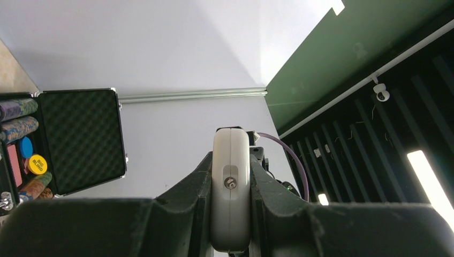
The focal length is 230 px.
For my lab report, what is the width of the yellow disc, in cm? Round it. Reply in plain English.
5 cm, roughly.
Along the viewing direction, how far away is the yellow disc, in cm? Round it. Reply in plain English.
I'd say 57 cm.
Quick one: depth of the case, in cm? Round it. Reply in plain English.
Maybe 68 cm.
